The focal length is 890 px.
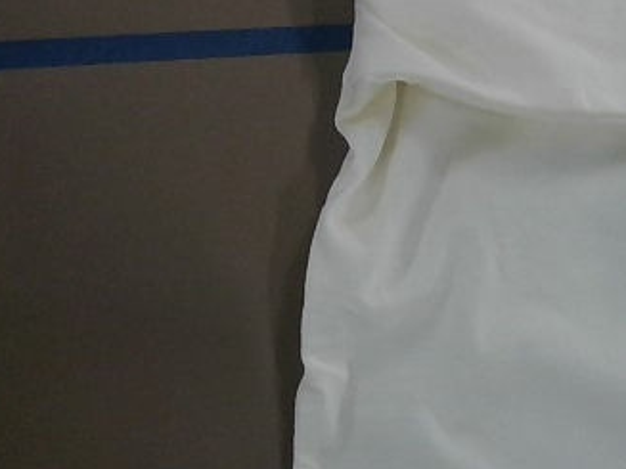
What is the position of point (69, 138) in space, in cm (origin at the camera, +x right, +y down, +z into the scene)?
(-8.0, -3.2, 30.2)

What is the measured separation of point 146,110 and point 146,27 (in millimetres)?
29

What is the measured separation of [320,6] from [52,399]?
156 millimetres

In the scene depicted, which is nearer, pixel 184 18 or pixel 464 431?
pixel 464 431

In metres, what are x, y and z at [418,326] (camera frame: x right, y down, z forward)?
(0.034, 0.030, 0.289)

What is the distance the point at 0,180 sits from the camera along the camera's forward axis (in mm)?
299

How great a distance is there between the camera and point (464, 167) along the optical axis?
29.9 centimetres

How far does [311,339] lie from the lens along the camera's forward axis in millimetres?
288

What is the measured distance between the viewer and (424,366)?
11.31 inches

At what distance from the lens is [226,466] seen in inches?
11.33

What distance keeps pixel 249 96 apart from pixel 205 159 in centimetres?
2.6

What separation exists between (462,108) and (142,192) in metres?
0.111

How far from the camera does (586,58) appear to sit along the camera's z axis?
30.5 centimetres

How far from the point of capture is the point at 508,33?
12.04 inches

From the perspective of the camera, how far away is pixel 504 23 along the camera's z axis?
306 millimetres

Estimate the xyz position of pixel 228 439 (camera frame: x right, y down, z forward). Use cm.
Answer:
(-2.6, 6.4, 28.9)

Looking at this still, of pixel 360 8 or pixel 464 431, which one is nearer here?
pixel 464 431

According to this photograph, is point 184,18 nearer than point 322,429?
No

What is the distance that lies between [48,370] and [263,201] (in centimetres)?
8.4

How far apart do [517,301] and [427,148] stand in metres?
0.059

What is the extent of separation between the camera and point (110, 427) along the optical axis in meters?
0.289
